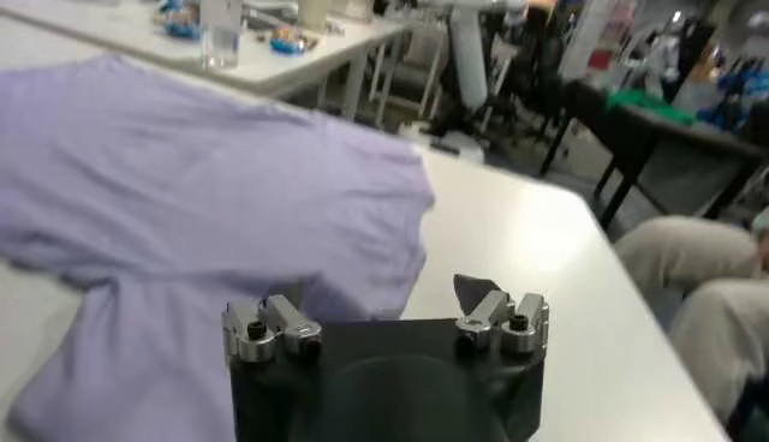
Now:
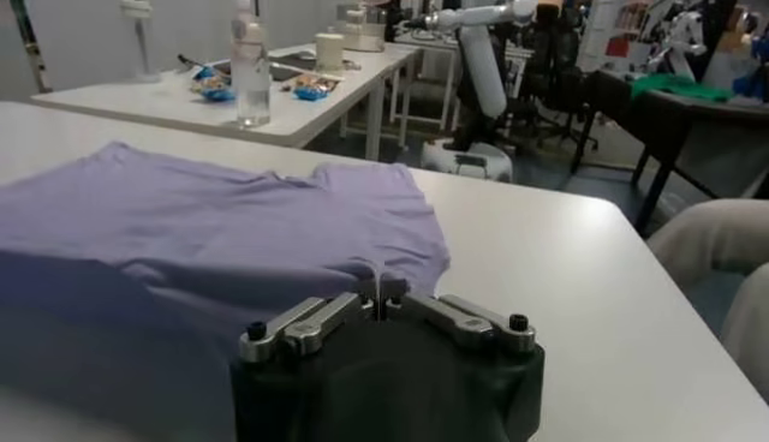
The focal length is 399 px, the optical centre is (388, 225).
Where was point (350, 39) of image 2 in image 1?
[337, 3]
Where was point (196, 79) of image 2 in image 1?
[161, 10]
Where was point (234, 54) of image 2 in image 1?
out of view
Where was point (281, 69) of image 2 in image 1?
[259, 20]
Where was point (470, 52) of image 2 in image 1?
[458, 38]
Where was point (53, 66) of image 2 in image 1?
out of view
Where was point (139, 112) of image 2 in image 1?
[91, 31]
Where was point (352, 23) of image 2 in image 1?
out of view
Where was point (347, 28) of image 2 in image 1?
out of view
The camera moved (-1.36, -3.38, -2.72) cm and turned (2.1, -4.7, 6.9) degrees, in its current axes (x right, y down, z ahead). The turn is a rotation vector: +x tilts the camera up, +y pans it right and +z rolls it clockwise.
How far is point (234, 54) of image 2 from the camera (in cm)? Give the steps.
In image 1: out of view, so can't triangulate
Depth by eye ≈ 77.1 cm
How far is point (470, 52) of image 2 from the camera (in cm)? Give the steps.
In image 1: (458, 38)
Lens distortion: small
Corrected for the turn = (458, 38) rotated by (-2.1, 4.7, -6.9) degrees = (468, 44)
Parallax in y = 44 - 52 = -8 px, too small to triangulate
Depth by eye ≈ 209.8 cm
